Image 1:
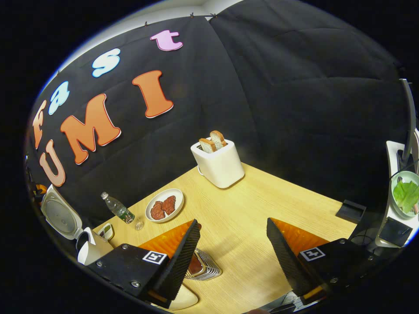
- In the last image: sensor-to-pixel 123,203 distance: 0.711 meters.
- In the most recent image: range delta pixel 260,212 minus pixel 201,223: -0.055 meters.
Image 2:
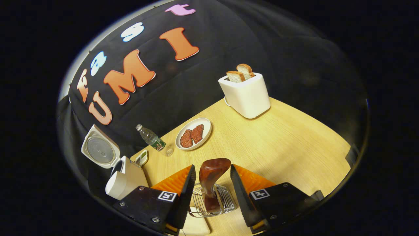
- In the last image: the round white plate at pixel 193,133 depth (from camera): 0.474 meters.
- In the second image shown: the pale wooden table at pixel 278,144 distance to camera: 0.233 meters.
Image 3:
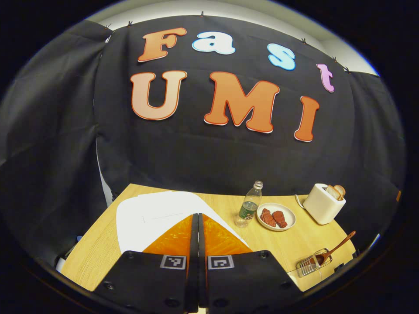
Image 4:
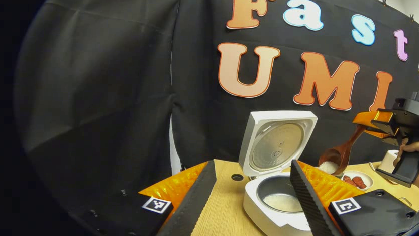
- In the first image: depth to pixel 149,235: 0.408 meters.
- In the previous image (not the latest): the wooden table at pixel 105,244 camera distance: 0.277 meters.
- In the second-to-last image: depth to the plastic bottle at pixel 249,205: 0.437 meters.
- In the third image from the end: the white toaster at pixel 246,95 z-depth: 0.305 meters.
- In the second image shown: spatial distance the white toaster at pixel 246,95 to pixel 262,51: 0.624 meters.
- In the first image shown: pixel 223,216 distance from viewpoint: 0.378 meters.
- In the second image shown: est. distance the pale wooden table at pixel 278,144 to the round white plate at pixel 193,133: 0.355 meters.
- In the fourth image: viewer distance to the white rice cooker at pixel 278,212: 0.339 meters.
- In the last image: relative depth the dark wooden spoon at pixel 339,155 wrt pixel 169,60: -0.630 meters.
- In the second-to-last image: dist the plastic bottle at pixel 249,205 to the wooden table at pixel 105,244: 0.531 meters.
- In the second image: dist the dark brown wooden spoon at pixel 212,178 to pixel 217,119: 0.396 meters.
